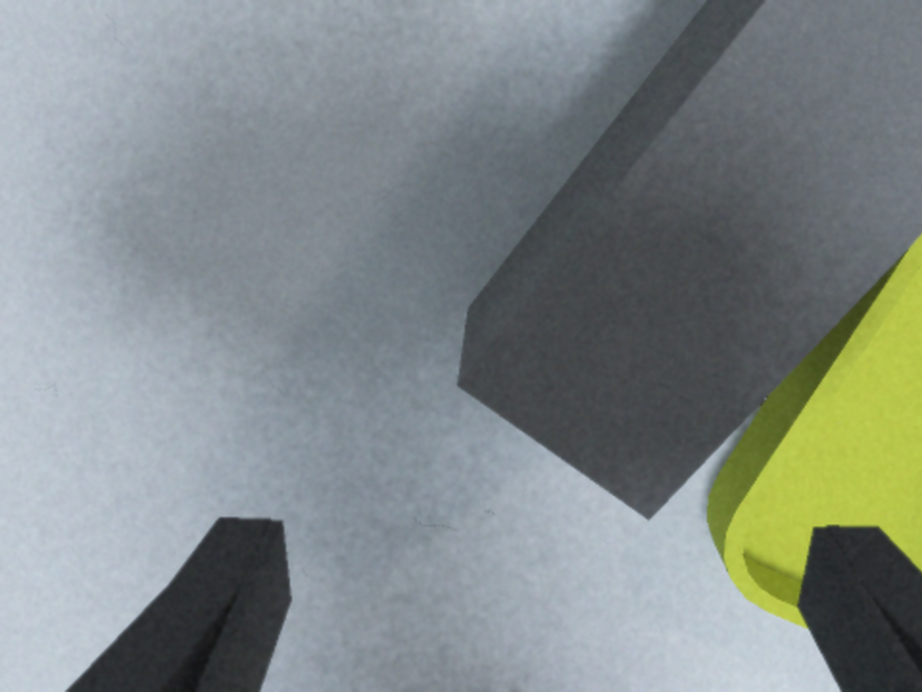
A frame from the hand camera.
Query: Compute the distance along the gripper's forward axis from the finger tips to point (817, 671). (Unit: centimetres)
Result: Approx. 7.4 centimetres
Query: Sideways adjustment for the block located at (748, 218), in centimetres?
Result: 3.7 centimetres to the right
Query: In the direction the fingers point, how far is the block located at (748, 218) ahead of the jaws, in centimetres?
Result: Approx. 2.9 centimetres
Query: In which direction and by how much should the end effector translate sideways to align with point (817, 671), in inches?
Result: 3.6 inches to the right
